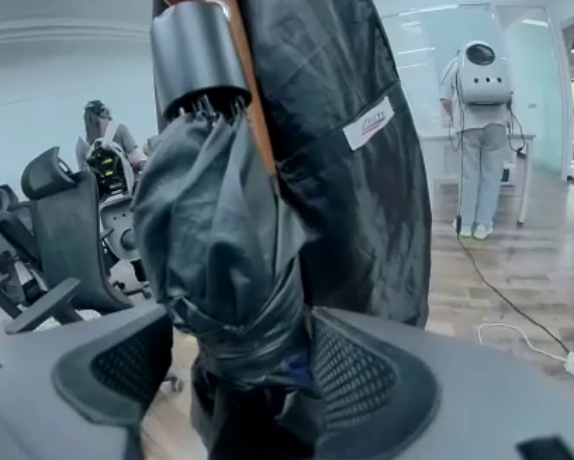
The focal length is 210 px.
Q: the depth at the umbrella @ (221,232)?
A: 59 mm.
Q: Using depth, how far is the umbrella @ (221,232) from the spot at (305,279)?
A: 124 mm.
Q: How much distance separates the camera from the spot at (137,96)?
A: 2160 mm.
